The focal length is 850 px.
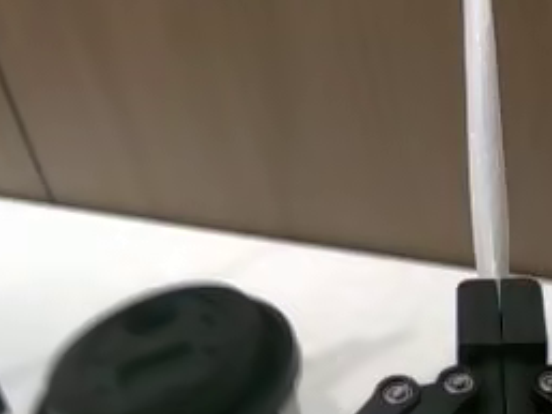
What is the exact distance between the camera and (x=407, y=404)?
0.475 ft

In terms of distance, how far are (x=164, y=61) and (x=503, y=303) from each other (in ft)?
1.20

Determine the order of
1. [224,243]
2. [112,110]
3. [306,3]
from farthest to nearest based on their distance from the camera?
[112,110] > [224,243] > [306,3]

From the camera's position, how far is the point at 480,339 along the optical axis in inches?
6.01

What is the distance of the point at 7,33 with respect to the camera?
1.861ft

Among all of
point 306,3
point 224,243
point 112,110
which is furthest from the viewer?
point 112,110

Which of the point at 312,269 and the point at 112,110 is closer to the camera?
the point at 312,269

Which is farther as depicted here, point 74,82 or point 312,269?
point 74,82

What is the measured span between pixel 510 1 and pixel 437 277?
14.1cm

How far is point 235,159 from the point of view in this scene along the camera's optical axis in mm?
509

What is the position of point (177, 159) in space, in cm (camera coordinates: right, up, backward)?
(-5.9, 3.0, -54.1)

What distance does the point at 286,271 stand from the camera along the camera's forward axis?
0.44 meters

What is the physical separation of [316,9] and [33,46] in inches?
8.93

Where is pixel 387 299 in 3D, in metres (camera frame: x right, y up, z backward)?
(0.053, -0.044, -0.406)

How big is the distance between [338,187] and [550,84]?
150mm

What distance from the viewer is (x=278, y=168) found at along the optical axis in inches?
19.30

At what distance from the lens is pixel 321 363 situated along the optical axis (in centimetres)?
38.6

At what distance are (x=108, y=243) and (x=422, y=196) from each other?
18.6 centimetres

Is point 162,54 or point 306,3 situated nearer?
point 306,3

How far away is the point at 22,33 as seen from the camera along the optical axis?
0.56m

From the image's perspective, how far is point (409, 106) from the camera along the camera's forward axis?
408 mm

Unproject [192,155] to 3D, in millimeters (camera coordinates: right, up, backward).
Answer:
(-49, 32, -529)

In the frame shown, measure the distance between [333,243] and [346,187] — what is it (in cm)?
4.5
